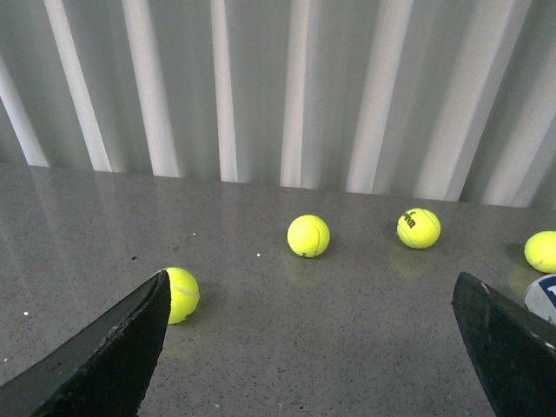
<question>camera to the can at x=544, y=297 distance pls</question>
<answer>42.5 centimetres.</answer>
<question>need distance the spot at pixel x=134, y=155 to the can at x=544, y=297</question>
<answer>approx 78.6 centimetres</answer>
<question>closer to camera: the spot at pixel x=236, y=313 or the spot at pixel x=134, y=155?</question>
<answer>Going with the spot at pixel x=236, y=313.</answer>
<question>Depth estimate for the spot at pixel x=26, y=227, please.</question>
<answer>Around 58.3 centimetres.</answer>
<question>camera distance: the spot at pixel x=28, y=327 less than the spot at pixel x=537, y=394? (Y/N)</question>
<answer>N</answer>
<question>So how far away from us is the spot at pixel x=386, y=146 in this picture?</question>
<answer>It's about 69.5 centimetres away.</answer>
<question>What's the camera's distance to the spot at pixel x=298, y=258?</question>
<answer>Looks like 55.2 centimetres.</answer>
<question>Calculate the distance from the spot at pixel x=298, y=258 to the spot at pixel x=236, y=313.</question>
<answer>I get 14.8 centimetres.</answer>
